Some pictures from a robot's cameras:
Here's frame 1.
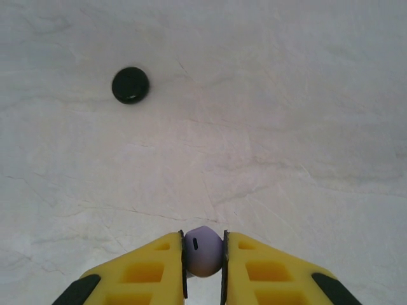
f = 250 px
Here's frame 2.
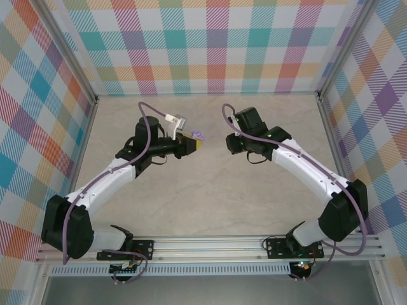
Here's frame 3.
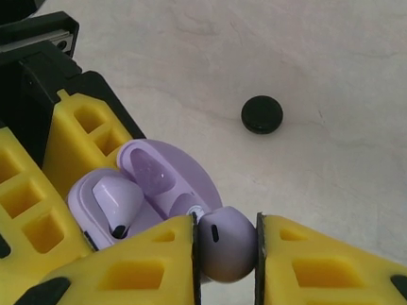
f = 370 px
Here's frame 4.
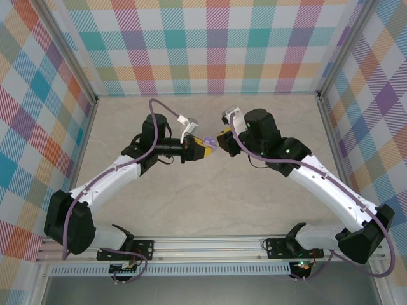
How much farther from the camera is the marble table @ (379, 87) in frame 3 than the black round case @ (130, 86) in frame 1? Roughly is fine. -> 15 cm
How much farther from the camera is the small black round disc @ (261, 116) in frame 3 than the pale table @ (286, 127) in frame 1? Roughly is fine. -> 15 cm
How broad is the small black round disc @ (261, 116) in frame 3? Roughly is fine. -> 5 cm
